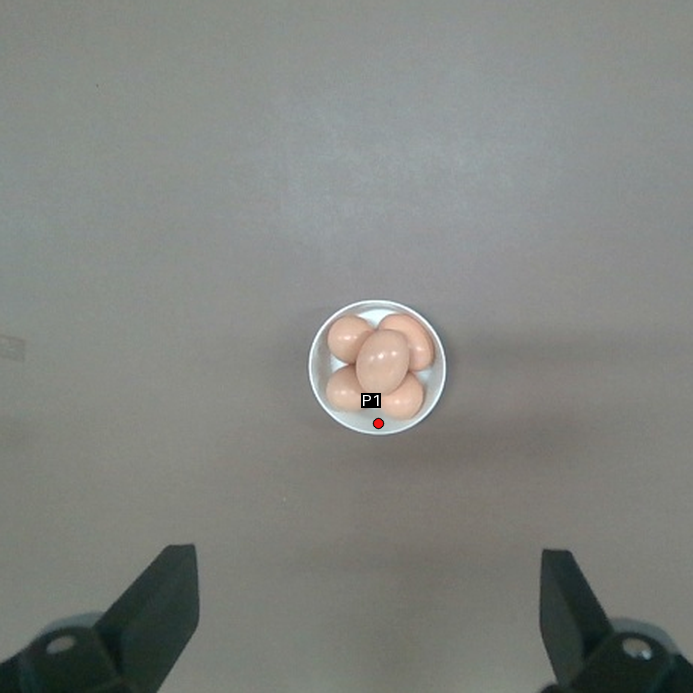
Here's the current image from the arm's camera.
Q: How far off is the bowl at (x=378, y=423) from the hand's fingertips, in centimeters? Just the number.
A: 35
